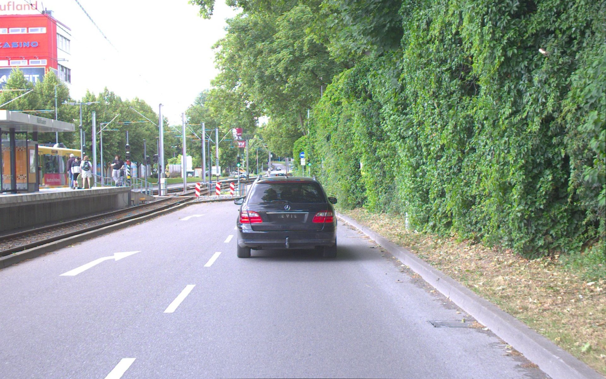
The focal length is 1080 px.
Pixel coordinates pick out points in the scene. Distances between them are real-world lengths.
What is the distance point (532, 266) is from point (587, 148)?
2060 mm

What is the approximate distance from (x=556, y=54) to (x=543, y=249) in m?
2.71

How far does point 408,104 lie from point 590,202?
8086 millimetres

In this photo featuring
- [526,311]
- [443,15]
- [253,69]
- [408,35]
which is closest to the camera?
[526,311]

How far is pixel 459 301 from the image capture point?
1288 cm

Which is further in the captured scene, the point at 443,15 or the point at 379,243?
the point at 379,243

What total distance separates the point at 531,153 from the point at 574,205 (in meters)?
0.95

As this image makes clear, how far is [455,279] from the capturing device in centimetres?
1426

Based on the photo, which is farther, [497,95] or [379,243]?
[379,243]

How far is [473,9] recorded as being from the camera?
15.4 metres

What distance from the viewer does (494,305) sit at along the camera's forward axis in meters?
11.4

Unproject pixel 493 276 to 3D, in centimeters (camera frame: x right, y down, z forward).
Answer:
(253, 118, 1427)

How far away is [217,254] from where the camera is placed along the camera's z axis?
67.0 ft

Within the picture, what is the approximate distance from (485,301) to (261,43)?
1742 inches

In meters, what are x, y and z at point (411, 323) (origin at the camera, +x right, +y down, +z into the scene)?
(1.15, 1.42, 11.24)

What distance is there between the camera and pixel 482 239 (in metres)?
17.6

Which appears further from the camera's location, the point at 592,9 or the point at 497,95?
the point at 497,95

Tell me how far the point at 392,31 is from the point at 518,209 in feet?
23.1

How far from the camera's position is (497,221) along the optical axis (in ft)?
56.3

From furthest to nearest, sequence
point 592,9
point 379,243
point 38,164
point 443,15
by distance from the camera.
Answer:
point 38,164 → point 379,243 → point 443,15 → point 592,9

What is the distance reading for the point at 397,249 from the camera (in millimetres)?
20961

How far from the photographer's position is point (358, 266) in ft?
59.2

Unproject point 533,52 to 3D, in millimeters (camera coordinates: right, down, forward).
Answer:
(3157, -1802, 14700)
